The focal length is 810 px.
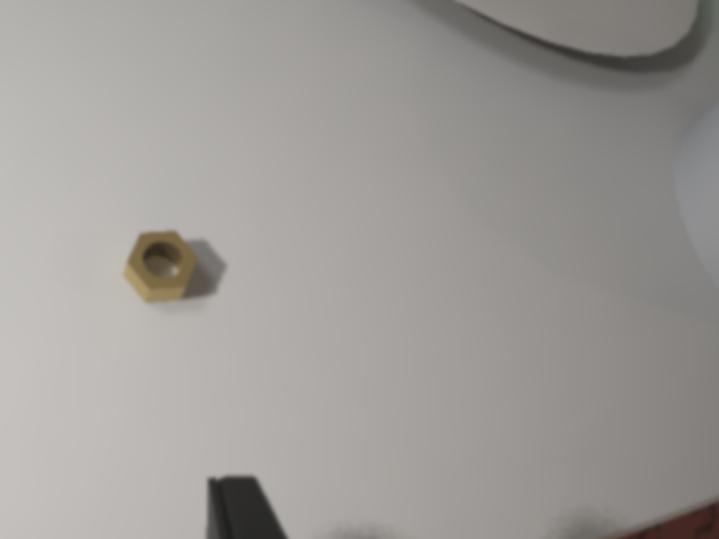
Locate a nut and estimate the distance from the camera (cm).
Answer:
(165, 250), 20.5 cm

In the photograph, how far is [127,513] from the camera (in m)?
0.18

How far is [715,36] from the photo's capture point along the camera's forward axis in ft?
1.20

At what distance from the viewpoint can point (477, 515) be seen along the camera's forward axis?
0.21 metres

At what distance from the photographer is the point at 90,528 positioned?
0.563 feet

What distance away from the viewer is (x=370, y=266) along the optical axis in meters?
0.23

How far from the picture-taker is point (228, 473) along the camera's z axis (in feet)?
0.62

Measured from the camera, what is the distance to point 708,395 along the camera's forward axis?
0.861ft
